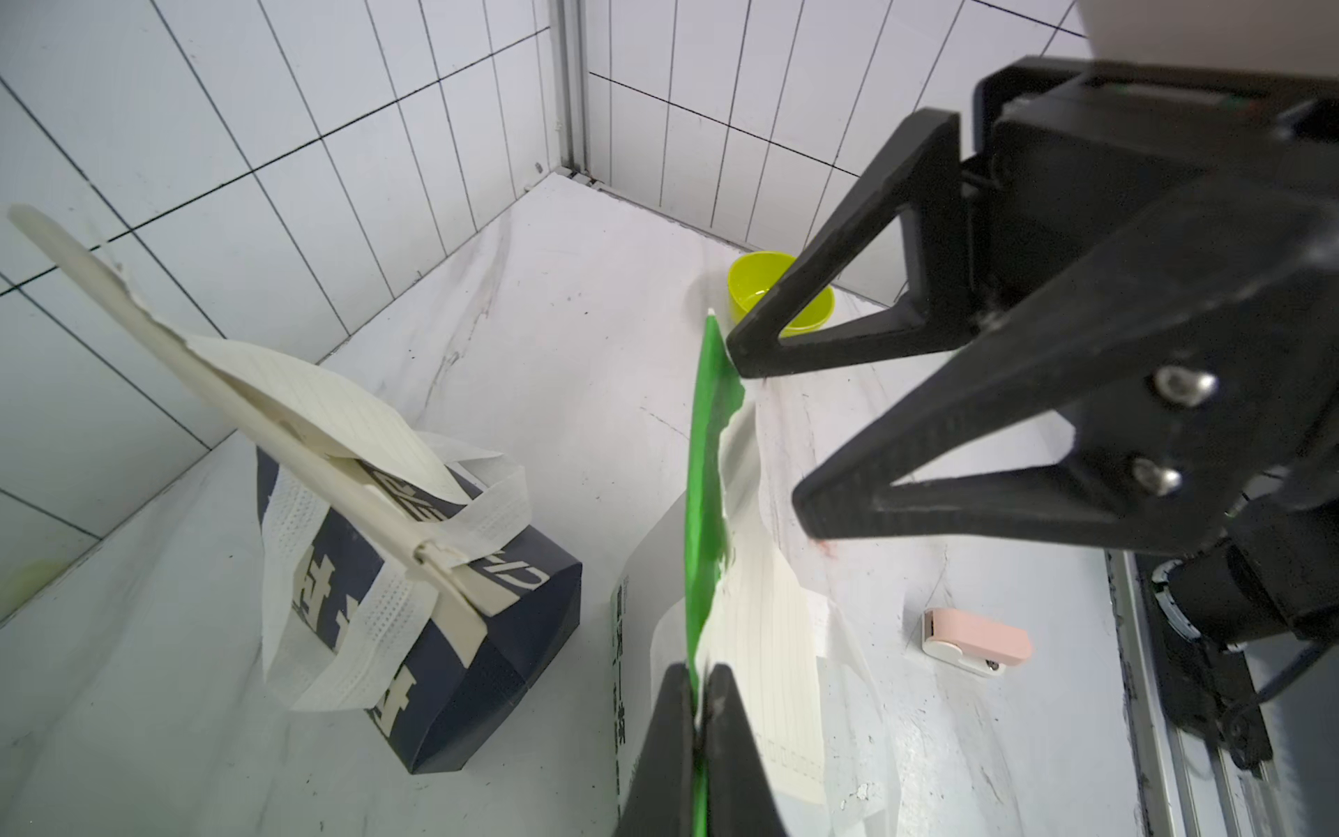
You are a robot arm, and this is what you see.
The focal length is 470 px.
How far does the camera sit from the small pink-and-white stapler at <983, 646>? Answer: 33.0 centimeters
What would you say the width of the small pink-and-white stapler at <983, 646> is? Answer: 4.2 centimeters
